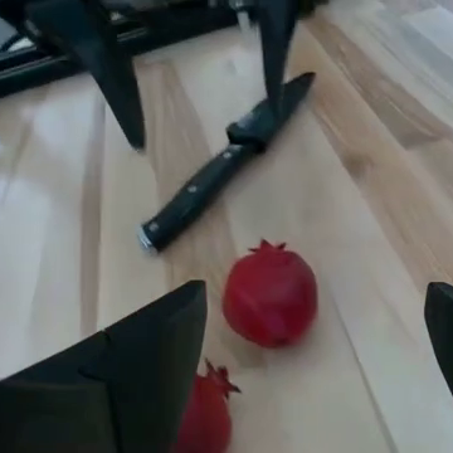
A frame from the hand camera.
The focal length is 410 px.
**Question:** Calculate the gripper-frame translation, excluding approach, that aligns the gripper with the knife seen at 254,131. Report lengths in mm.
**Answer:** Left 29 mm / up 17 mm

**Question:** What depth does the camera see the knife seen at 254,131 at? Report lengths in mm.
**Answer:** ~301 mm

